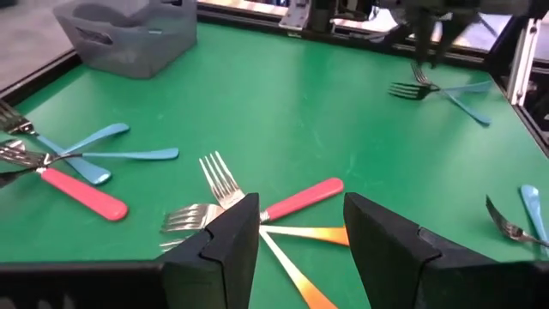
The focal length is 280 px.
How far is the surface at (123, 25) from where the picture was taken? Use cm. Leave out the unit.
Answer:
51.5
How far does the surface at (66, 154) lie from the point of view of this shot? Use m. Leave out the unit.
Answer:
0.296
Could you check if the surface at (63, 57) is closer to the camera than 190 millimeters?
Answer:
no
